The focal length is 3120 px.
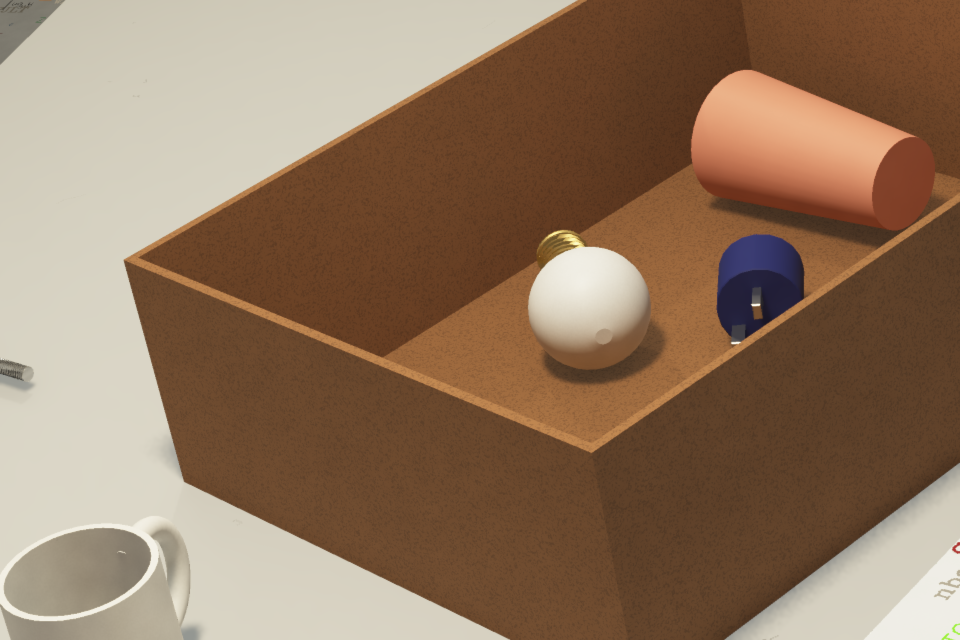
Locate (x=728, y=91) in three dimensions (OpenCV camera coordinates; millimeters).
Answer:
(123, -113, 1550)

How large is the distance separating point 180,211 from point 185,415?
11.61 inches

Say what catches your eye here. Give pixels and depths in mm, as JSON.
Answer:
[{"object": "plug", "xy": [757, 284], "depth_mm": 1441}, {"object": "mug", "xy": [95, 581], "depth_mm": 1291}]

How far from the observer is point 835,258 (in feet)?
4.978

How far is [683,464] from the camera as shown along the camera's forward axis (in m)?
1.226

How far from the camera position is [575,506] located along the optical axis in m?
1.213

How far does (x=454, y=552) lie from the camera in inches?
51.15

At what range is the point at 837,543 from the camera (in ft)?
4.288

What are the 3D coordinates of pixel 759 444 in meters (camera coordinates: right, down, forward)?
(0.112, 0.050, 1.255)

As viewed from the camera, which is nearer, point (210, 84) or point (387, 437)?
point (387, 437)

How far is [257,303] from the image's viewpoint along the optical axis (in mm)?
1450

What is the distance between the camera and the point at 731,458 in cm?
124.5

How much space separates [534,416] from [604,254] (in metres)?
0.082

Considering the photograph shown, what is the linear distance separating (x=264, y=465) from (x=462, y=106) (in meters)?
0.223

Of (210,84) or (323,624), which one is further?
(210,84)

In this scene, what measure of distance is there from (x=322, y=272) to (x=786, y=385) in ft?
0.974

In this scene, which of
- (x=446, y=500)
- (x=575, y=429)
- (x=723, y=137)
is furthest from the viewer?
(x=723, y=137)

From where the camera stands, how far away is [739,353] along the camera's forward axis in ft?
4.039
